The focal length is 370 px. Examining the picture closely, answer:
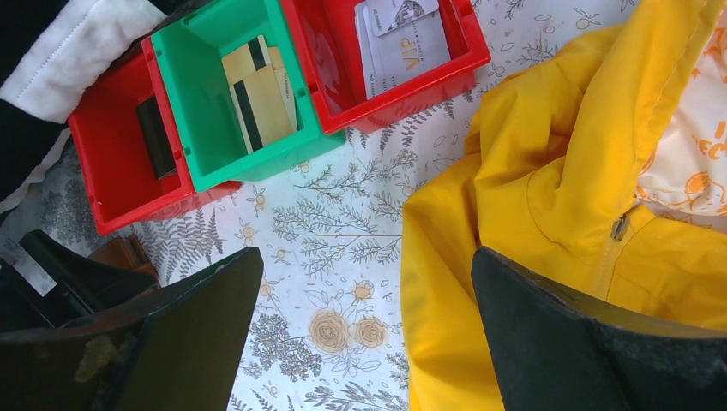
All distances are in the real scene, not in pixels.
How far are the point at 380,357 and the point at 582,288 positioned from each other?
183mm

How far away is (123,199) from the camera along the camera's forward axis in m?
0.358

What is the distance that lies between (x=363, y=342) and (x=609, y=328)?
295mm

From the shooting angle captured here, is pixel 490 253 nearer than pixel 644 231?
Yes

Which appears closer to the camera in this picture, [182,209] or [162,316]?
[162,316]

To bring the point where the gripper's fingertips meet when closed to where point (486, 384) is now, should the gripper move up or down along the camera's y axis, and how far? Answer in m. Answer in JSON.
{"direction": "down", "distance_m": 0.080}

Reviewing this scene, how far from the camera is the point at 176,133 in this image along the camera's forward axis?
11.97 inches

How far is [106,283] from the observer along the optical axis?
14.15 inches

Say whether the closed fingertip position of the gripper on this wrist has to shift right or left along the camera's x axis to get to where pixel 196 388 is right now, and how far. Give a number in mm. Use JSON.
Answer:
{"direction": "left", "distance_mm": 43}

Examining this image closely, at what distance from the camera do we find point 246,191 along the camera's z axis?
37.8cm

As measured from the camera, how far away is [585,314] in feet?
0.255

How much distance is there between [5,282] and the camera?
0.310 meters

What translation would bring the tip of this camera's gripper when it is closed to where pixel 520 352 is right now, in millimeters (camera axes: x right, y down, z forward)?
(43, 21, -47)

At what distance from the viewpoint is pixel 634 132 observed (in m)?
0.191

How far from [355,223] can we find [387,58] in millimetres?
145

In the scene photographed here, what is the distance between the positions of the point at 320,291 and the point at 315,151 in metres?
0.132

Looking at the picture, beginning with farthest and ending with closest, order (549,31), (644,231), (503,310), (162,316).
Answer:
(549,31) > (644,231) > (503,310) > (162,316)

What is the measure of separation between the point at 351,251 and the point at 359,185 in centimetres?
6.1

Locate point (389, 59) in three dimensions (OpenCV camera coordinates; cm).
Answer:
(1.9, -12.5, 30.7)

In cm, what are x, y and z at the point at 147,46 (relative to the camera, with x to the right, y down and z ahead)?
(-18.6, -13.9, 31.2)

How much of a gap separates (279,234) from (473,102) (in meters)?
0.216

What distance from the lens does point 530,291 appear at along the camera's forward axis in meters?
0.096

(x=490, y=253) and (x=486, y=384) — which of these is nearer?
(x=490, y=253)

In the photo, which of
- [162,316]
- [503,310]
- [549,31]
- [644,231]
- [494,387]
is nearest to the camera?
[162,316]

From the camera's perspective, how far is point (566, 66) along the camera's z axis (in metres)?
0.228

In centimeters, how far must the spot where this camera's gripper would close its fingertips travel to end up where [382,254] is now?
18.5

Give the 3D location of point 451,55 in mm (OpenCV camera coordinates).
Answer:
(68, -125, 299)
